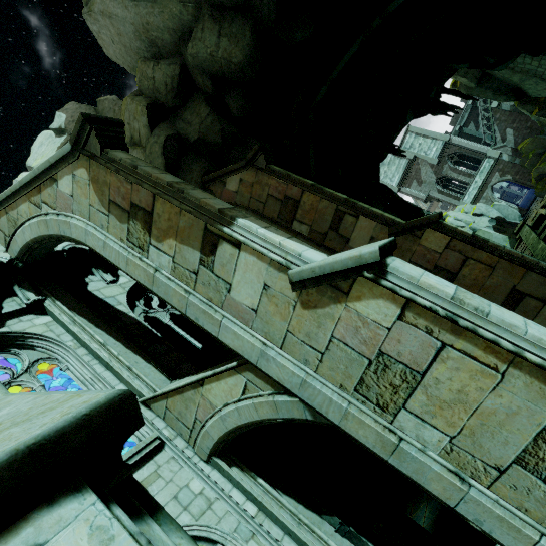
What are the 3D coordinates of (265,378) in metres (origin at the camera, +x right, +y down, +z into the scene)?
(-0.12, 1.90, 5.66)

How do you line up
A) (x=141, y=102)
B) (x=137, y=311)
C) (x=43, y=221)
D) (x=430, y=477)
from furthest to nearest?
(x=141, y=102) > (x=137, y=311) > (x=43, y=221) > (x=430, y=477)

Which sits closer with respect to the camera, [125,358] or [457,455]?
[457,455]

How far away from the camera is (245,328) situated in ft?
18.1

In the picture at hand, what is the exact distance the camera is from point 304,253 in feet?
15.6

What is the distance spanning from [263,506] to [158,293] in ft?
16.2

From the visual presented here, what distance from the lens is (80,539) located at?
944 mm

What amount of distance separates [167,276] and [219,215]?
177cm

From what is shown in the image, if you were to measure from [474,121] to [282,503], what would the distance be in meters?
52.3

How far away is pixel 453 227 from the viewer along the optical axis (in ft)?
28.4

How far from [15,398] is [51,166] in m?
7.69

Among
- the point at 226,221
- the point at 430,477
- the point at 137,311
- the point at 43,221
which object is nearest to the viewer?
the point at 430,477

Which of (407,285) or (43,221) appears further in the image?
(43,221)

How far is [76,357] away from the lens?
894 centimetres

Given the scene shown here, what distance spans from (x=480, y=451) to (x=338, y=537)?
4.00 m

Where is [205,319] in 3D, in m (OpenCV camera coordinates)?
(-1.24, 0.88, 6.00)

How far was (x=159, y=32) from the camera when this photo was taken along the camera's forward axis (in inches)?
475

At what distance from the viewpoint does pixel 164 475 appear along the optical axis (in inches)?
273

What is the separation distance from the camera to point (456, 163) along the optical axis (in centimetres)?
5138

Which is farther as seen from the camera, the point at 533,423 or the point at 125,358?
the point at 125,358

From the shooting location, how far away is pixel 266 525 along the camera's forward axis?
21.0 ft

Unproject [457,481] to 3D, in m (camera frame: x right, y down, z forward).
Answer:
(2.45, 2.77, 4.03)

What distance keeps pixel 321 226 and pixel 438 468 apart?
7.79 meters
